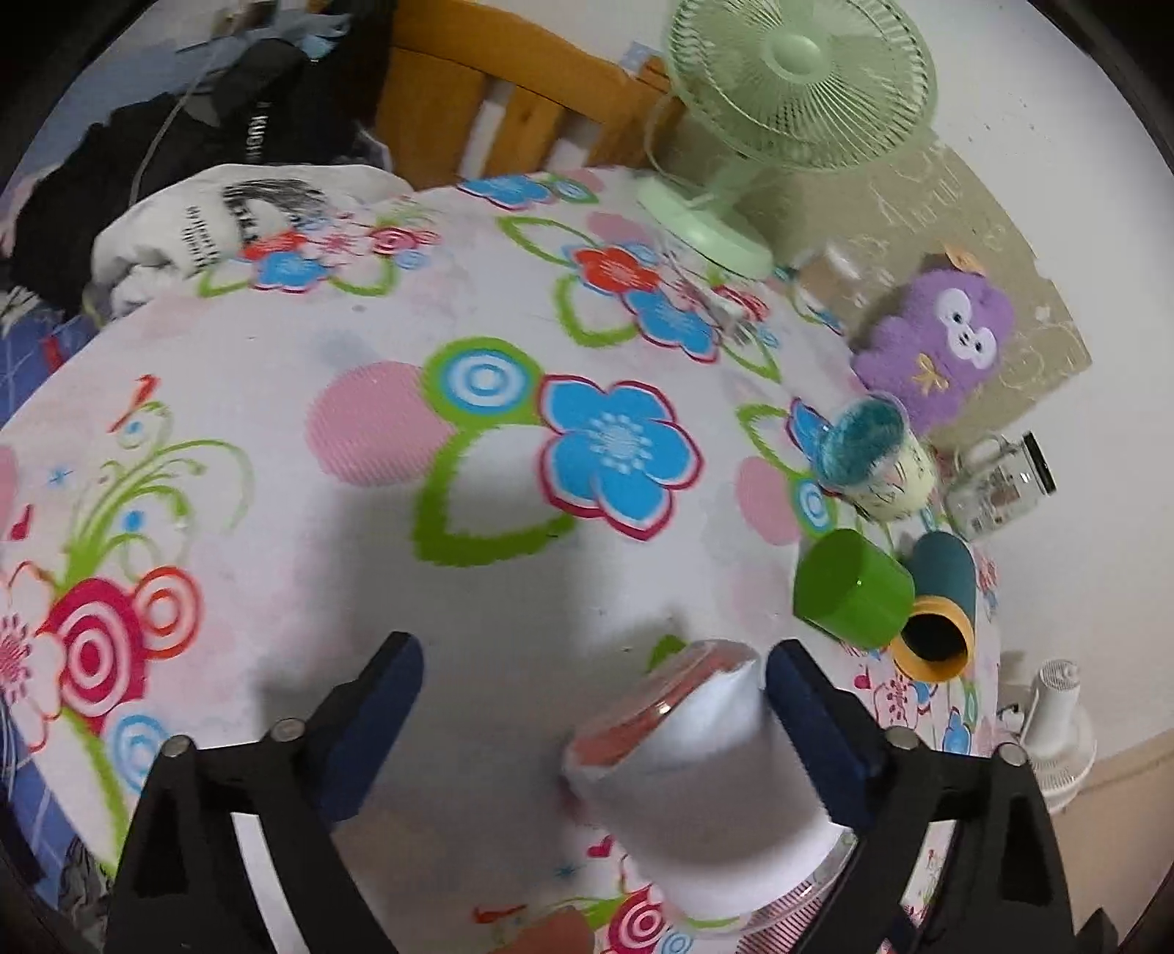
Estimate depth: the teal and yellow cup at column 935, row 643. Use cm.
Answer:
around 24.1 centimetres
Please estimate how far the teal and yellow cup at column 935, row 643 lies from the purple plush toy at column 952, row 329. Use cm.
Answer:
around 31.8 centimetres
